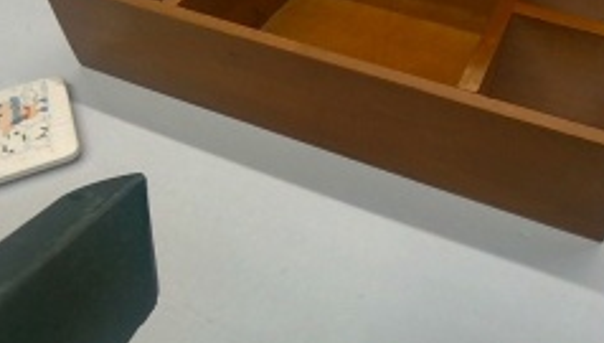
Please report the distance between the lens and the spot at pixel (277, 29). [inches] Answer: 11.7 in
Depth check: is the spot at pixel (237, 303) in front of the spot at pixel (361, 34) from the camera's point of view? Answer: yes
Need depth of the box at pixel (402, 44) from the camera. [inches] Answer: 11.2 in
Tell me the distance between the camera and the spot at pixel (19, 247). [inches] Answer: 2.7 in
